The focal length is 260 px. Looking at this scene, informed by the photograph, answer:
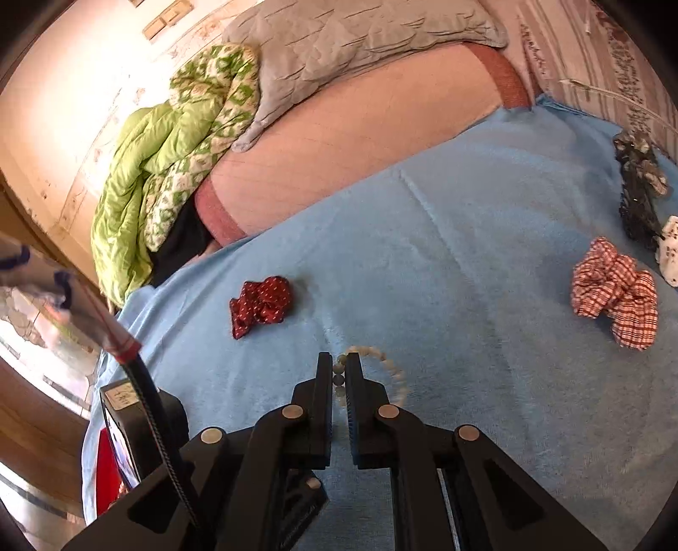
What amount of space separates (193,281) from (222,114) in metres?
0.362

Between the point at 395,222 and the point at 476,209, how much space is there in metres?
0.102

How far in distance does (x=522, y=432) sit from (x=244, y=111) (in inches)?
23.64

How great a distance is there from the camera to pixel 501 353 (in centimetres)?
15.7

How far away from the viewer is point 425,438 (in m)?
0.063

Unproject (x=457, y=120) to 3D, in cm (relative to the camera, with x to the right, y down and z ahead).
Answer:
(23.3, -32.7, 37.6)

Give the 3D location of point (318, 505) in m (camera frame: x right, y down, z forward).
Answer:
(-0.009, 0.118, 0.108)

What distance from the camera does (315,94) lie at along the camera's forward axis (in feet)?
1.285

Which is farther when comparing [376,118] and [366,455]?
[376,118]

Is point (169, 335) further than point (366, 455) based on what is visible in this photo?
Yes

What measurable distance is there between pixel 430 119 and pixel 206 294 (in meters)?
0.535

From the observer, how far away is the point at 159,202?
494 mm

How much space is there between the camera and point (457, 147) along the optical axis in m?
0.351

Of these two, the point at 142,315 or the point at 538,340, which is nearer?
the point at 538,340

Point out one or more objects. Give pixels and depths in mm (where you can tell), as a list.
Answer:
- black hair accessory (637, 190)
- light blue blanket (445, 254): 238 mm
- red-checked scrunchie (614, 297)
- dark red scrunchie (261, 303): 289 mm

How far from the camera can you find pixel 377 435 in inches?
2.77

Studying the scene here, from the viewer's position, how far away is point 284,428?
0.225ft

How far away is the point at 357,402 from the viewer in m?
0.083
